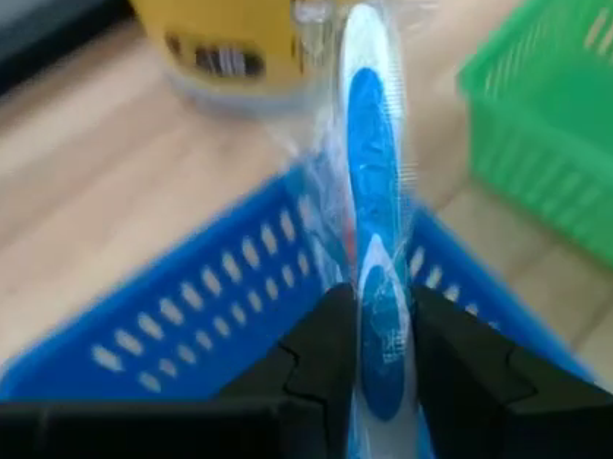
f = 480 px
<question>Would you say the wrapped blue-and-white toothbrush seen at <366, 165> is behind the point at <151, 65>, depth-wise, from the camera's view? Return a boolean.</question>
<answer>False</answer>
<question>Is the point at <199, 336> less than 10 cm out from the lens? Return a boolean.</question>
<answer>False</answer>
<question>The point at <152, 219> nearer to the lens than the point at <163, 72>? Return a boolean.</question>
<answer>True</answer>
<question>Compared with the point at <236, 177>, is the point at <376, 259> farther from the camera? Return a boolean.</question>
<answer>False</answer>
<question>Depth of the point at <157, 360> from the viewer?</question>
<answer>Roughly 14.8 cm from the viewpoint.</answer>
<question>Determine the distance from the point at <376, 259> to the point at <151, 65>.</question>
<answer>roughly 18.4 cm</answer>
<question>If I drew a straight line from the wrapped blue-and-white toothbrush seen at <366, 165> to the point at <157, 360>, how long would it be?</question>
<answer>Looks like 9.2 cm.</answer>
